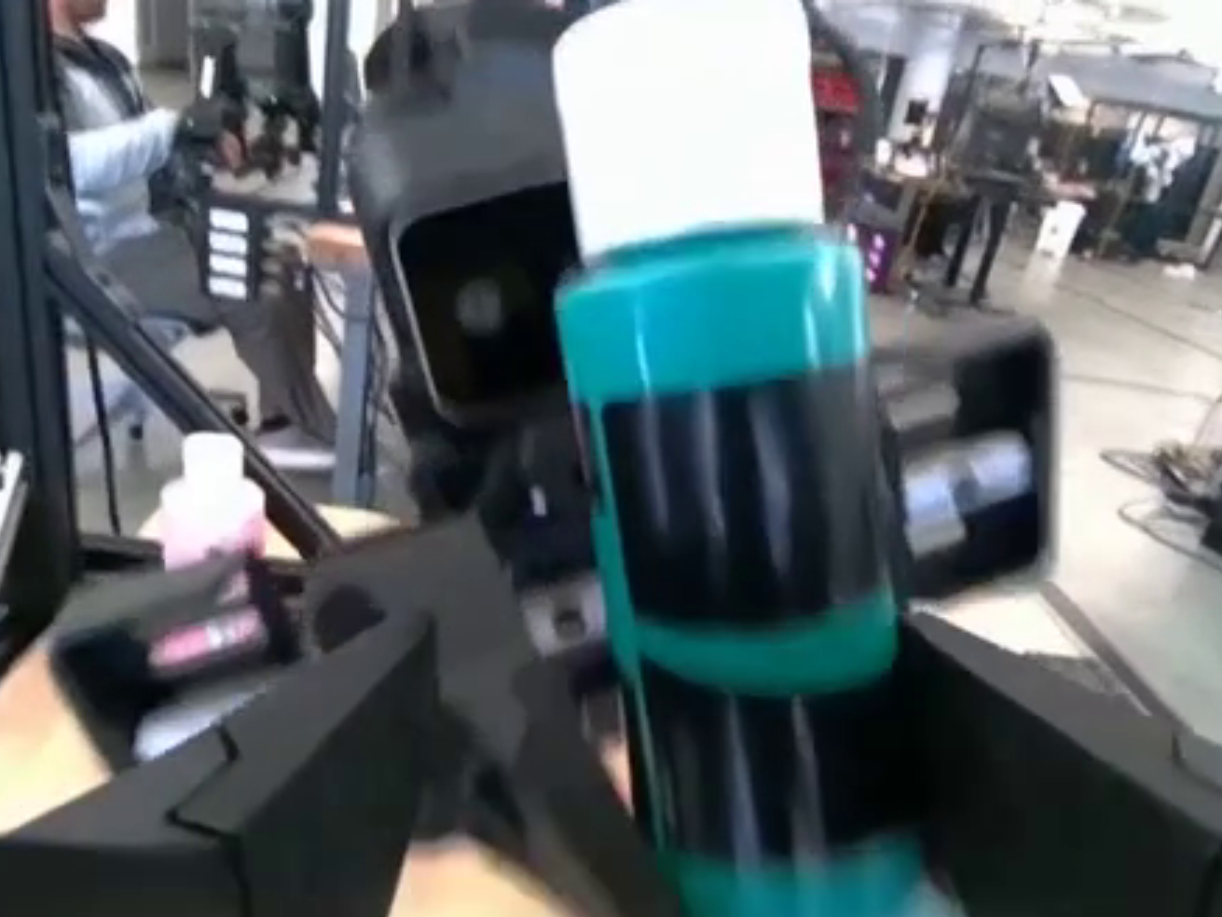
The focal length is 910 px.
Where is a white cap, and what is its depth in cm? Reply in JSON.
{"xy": [680, 71], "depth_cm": 8.7}
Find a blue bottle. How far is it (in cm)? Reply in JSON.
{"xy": [711, 308], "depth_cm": 8.6}
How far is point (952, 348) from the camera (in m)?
0.174
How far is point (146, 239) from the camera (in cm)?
205.8
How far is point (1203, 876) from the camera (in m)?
0.060
